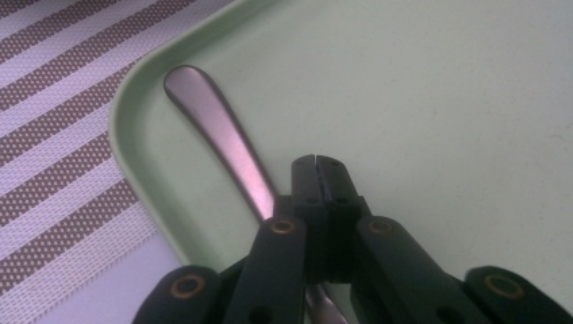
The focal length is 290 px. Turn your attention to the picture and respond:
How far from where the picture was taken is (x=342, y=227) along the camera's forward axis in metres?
0.075

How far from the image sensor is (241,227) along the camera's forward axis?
0.111 meters

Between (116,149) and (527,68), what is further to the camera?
(527,68)

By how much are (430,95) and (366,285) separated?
3.71 inches

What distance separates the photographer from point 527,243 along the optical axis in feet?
0.366

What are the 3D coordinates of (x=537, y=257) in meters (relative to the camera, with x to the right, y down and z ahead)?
(0.095, 0.036, 0.110)

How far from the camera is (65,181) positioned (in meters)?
0.116

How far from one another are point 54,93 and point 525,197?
20.0cm

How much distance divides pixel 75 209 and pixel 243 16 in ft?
0.345

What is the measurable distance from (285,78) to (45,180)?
0.347ft

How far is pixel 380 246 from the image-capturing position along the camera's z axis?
63mm

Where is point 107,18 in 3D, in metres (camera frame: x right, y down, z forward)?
(-0.084, -0.067, 0.136)

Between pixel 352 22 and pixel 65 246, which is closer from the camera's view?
pixel 65 246

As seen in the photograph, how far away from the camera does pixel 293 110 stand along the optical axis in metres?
0.123

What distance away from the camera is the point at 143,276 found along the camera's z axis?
0.108m

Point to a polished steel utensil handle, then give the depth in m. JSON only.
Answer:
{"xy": [220, 132], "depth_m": 0.117}

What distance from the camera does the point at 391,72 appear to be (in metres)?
0.128
